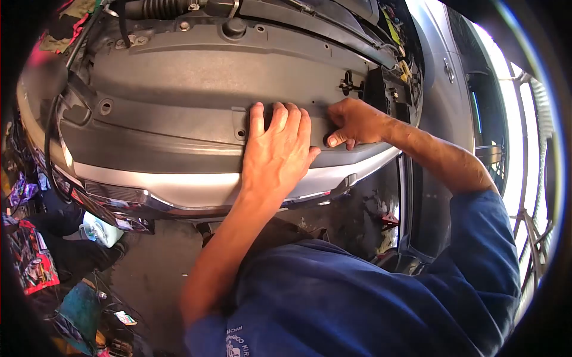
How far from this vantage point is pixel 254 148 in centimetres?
22.5

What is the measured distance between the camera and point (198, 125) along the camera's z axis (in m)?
0.196

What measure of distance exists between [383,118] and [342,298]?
0.251 meters

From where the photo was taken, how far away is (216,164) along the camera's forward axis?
0.750 feet

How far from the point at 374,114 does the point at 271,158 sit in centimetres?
17.3

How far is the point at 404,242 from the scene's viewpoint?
5.437 feet

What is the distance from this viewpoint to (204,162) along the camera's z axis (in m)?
0.218

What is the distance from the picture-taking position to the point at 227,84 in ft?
0.756

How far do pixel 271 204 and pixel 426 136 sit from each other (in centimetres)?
24.9

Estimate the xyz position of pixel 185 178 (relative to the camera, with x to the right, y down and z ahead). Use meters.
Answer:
(-0.122, 0.001, 0.212)

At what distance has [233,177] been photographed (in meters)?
0.253

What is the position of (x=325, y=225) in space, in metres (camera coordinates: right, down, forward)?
(0.451, 0.471, 1.739)

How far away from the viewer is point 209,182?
0.769ft

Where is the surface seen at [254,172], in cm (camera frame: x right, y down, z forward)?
(-3.3, -0.7, 23.3)

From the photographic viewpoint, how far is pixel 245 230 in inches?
9.03
